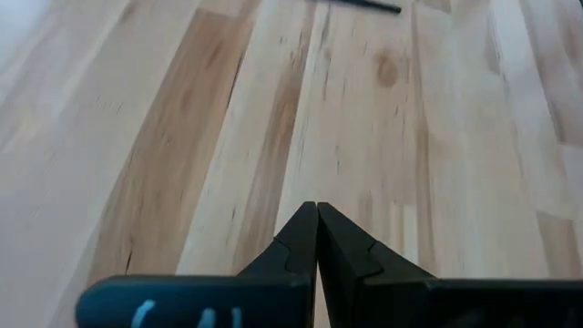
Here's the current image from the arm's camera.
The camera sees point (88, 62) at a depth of 18.2 centimetres.
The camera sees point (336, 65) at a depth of 22.7 centimetres.
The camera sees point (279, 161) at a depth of 18.3 centimetres.
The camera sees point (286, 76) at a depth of 21.1 centimetres.
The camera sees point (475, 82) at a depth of 25.4 centimetres.
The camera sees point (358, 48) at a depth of 24.0 centimetres.
